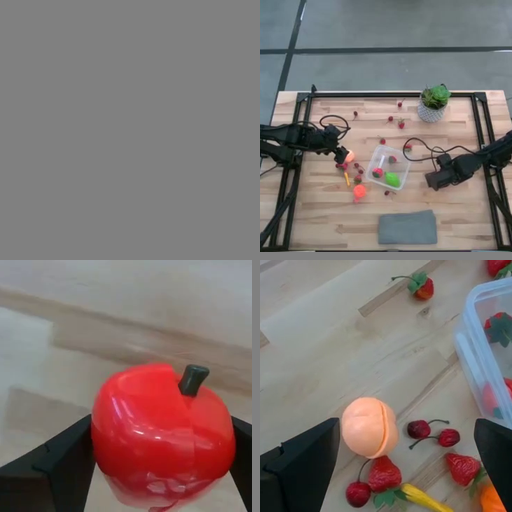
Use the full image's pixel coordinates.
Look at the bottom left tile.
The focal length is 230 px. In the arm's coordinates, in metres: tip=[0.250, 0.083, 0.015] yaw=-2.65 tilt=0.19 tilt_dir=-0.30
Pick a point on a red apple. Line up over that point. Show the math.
Red apple: at (161, 434)
Where the gripper would land: (164, 423)
Gap right in the picture ≈ 0.000 m
Gap up in the picture ≈ 0.011 m, ignoring height (the point only appears below the landing spot because of the viewpoint)
Picture right, in the arm's axes = (cos(yaw), sin(yaw)) = (cos(-2.65), sin(-2.65)) = (-0.882, -0.472)
Picture up, in the arm's axes = (-sin(yaw), cos(yaw)) = (0.472, -0.882)
Move = gap right × picture right + gap up × picture up = 0.000 × (-0.882, -0.472) + 0.011 × (0.472, -0.882) = (0.005, -0.010) m
New position = tip + move = (0.250, 0.083) + (0.005, -0.010) = (0.255, 0.073) m
Distance to move = √(0.005² + (-0.010)²) = 0.011 m
Already lined up (within 0.02 m)? 0.011 < 0.02, so yes
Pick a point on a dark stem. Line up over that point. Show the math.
Dark stem: at (192, 380)
Where the gripper would land: (164, 423)
Gap right in the picture ≈ 0.011 m
Gap up in the picture ≈ 0.026 m
Picture right, in the arm's axes = (cos(yaw), sin(yaw)) = (cos(-2.65), sin(-2.65)) = (-0.882, -0.472)
Picture up, in the arm's axes = (-sin(yaw), cos(yaw)) = (0.472, -0.882)
Move = gap right × picture right + gap up × picture up = 0.011 × (-0.882, -0.472) + 0.026 × (0.472, -0.882) = (0.003, -0.028) m
New position = tip + move = (0.250, 0.083) + (0.003, -0.028) = (0.253, 0.055) m
Distance to move = √(0.003² + (-0.028)²) = 0.028 m
Already lined up (within 0.02 m)? 0.028 ≥ 0.02, so no
